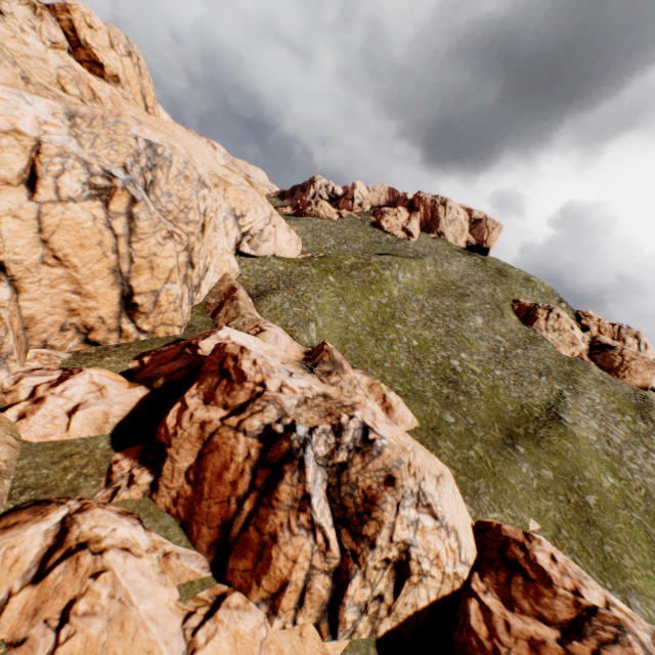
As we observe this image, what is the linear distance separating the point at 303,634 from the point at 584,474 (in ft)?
94.3

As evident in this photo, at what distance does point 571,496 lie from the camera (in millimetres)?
26141

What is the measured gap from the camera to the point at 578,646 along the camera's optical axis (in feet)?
38.9

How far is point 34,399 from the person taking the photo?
17.5 metres

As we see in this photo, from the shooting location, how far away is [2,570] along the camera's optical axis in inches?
420

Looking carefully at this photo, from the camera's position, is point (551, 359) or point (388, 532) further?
point (551, 359)

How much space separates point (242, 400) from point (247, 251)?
99.8 ft

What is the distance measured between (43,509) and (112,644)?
585cm

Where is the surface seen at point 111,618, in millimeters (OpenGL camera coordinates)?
(-6960, -9363, -10531)

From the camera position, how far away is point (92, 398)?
60.6ft

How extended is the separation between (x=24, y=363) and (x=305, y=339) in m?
21.4

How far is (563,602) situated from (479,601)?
336 centimetres

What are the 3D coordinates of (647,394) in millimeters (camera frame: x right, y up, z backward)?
(50934, -10676, -52156)

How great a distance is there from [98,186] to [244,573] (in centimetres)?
2220

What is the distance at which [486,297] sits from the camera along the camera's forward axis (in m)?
67.4

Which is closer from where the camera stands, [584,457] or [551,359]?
[584,457]

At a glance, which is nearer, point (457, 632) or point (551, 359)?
point (457, 632)

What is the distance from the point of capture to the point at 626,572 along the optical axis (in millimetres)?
21203

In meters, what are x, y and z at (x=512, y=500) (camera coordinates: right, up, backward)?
(13.48, -12.66, -23.91)

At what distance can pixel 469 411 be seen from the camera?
3359cm

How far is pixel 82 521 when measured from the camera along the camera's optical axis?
12.6m

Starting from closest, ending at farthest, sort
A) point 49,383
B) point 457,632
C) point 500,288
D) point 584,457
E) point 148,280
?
1. point 457,632
2. point 49,383
3. point 148,280
4. point 584,457
5. point 500,288

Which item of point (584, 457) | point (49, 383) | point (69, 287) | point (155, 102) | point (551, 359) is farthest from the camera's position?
point (551, 359)
